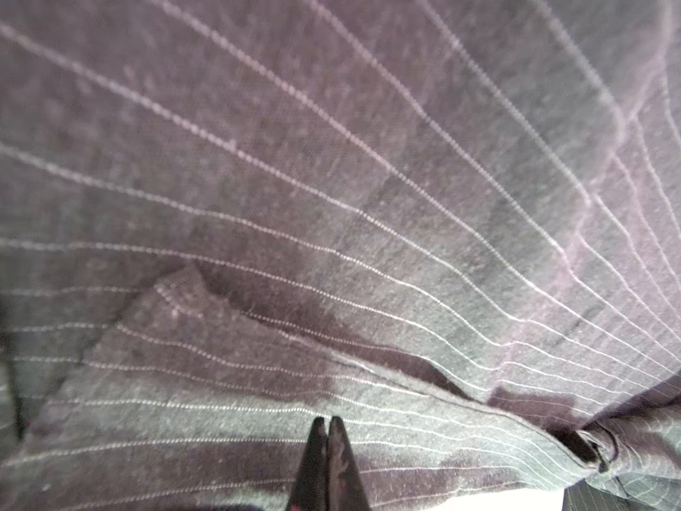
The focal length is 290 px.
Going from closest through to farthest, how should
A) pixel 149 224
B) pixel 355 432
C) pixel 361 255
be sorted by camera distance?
pixel 149 224, pixel 361 255, pixel 355 432

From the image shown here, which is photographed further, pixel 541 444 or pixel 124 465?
pixel 541 444

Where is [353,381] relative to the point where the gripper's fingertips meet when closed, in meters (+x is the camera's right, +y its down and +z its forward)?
(0.008, -0.016, 0.001)

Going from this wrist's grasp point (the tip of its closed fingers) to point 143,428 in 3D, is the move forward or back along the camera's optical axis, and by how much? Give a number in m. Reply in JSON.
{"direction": "back", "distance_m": 0.024}

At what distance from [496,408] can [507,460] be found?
7.7cm

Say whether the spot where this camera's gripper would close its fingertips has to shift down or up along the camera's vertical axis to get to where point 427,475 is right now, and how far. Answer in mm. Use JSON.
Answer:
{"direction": "down", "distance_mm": 54}

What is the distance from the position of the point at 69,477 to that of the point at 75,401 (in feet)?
0.06

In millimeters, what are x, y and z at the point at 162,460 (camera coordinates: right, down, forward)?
(-48, 52, 73)

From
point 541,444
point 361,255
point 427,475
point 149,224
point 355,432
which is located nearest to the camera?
point 149,224

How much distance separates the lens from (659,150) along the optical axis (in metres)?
0.10

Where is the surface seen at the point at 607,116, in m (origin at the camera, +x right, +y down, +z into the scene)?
(0.062, -0.030, 0.070)

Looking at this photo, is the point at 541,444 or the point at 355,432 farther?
the point at 541,444

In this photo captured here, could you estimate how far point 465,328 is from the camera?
0.341ft

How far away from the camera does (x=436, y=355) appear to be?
0.11m

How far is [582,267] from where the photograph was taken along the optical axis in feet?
0.40

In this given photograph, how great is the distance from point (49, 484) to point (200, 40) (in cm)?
9.2

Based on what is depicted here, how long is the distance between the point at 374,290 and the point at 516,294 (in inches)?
1.98

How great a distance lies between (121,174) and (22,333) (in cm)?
3.6

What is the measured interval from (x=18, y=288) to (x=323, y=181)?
0.06 meters

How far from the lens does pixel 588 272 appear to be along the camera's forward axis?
124mm

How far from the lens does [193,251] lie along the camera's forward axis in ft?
0.19

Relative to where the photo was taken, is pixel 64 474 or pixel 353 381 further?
pixel 353 381

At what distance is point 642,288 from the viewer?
155mm

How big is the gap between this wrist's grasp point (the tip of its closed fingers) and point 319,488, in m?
0.03

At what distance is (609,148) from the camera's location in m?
0.07

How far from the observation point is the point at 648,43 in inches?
2.54

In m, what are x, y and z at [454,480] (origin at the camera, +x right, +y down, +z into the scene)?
(0.066, 0.123, 0.164)
